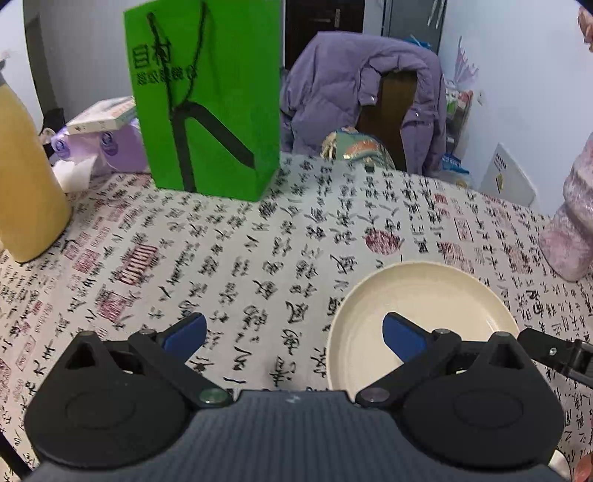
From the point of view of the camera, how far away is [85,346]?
0.234 feet

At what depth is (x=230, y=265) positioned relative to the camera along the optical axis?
283 millimetres

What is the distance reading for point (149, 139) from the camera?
1.036 feet

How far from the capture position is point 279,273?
27.7cm

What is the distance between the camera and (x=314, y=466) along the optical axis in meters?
0.038

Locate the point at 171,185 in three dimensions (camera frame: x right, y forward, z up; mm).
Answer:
(-178, 366, 88)

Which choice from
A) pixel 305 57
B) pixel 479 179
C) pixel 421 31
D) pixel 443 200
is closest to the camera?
pixel 443 200

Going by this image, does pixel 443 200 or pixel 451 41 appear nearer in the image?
pixel 443 200

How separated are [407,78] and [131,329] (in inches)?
37.27

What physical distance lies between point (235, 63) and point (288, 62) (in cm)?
447.0

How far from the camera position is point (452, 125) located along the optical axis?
4.835 feet

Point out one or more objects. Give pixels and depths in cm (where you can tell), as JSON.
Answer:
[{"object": "cream round plate", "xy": [426, 307], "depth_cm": 25.1}, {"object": "green paper bag", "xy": [207, 96], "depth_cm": 26.1}, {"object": "yellow jug", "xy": [26, 178]}, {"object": "purple jacket", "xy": [367, 96], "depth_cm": 78.4}]

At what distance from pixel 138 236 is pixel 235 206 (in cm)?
13.2

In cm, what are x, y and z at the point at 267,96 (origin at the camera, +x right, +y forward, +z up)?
(-3.3, 29.7, 17.9)

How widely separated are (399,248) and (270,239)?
0.484 feet

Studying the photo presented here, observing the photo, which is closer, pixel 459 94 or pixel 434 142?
pixel 434 142

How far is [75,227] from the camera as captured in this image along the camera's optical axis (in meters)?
0.313

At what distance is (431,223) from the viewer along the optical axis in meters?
0.336
